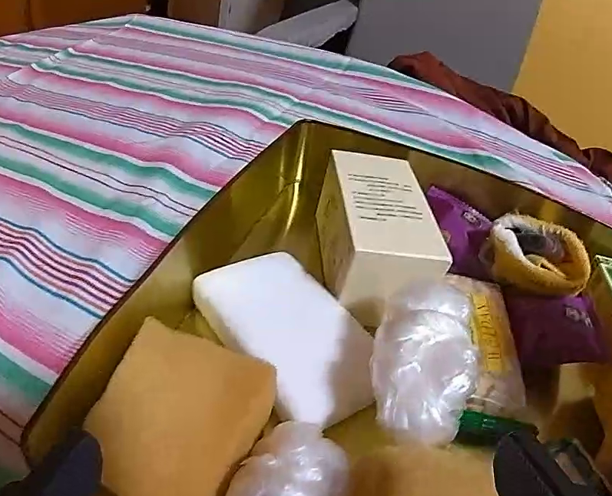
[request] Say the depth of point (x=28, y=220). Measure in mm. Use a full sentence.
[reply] Seen from the camera, point (x=28, y=220) lies at a depth of 269 millimetres.
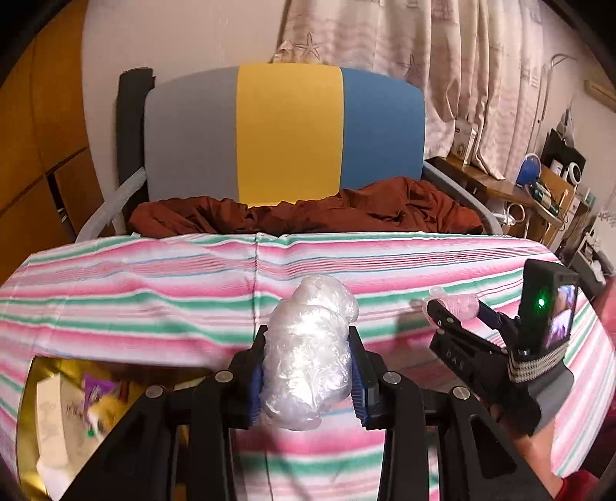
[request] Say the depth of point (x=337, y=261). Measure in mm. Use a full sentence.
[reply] Seen from the camera, point (x=337, y=261) lies at a depth of 337 millimetres.
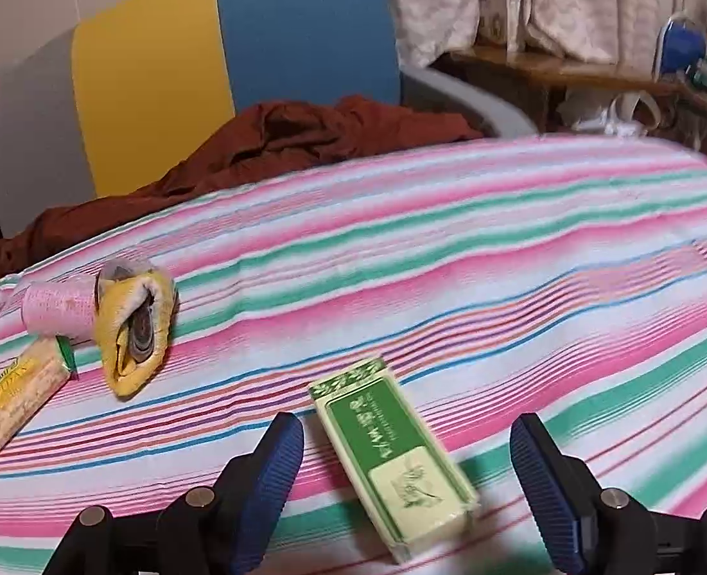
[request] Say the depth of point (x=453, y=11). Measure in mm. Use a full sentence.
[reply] Seen from the camera, point (x=453, y=11) lies at a depth of 866 millimetres.
